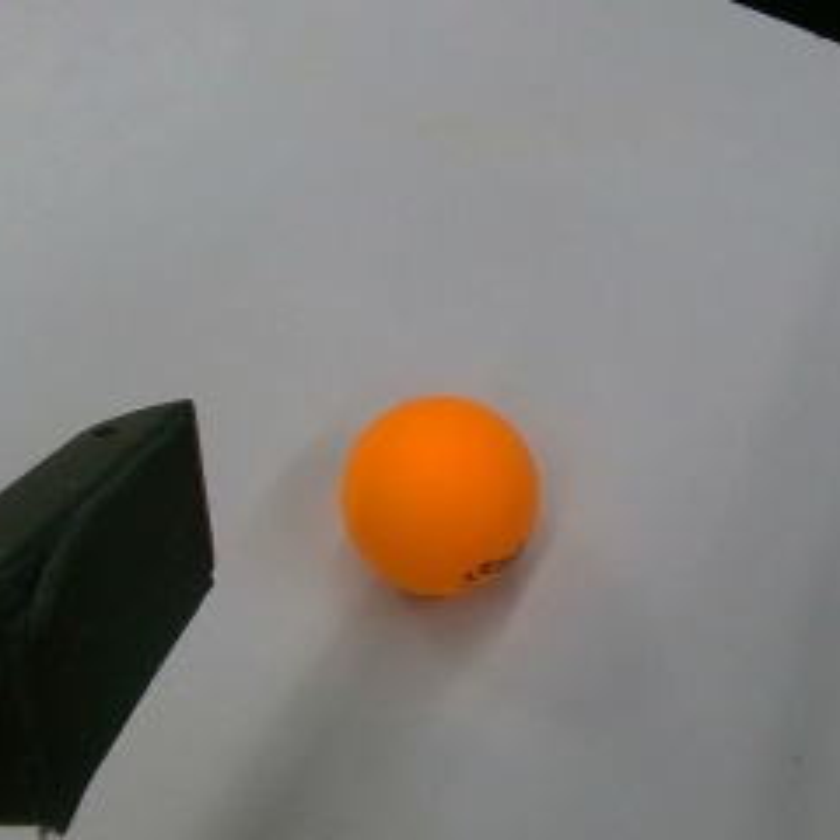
- how wide the ball is? Use a full sentence.
- To grasp the ball, the gripper must open about 38 millimeters.
- So how far away from us is the ball in this picture? Use a full sentence.
- The picture puts the ball at a depth of 139 millimeters.
